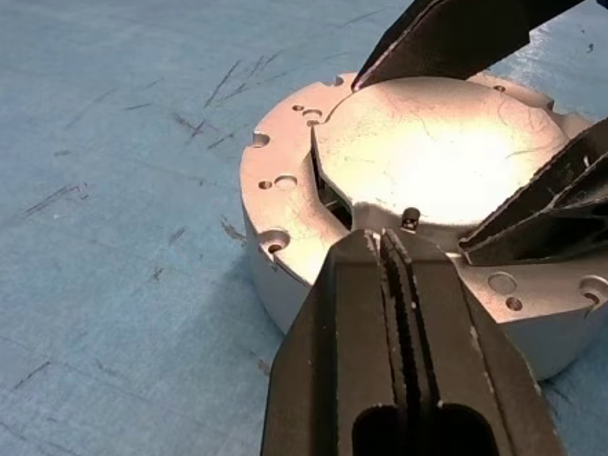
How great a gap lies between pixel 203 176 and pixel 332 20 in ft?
0.498

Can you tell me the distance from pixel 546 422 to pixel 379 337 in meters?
0.021

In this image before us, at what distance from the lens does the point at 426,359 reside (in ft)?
0.216

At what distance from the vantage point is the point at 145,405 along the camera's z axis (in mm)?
123

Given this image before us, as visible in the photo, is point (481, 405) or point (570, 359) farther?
point (570, 359)

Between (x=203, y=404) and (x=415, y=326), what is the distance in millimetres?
70

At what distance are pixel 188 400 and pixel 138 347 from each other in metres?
0.020

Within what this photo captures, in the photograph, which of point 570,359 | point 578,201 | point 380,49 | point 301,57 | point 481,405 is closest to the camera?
point 481,405

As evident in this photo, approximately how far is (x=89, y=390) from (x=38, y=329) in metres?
0.024

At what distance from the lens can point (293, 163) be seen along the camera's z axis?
131 millimetres

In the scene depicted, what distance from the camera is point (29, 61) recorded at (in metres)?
0.248

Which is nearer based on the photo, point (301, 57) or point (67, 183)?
point (67, 183)

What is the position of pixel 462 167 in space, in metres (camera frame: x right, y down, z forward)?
(0.035, -0.013, 0.117)

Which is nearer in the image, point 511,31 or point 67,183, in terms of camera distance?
point 511,31

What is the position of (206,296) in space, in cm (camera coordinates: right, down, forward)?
(-2.6, 1.8, 14.7)

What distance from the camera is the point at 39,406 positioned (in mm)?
123

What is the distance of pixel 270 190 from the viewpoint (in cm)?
12.5

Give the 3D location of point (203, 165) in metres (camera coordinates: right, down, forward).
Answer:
(-0.035, -0.022, 0.191)

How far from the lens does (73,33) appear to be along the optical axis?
10.67 inches

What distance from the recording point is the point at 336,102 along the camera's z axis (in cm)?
14.8

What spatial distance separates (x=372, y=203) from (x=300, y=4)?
0.234 metres

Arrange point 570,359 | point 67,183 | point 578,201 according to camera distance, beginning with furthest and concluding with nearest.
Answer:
1. point 67,183
2. point 570,359
3. point 578,201

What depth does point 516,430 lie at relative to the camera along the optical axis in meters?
0.058
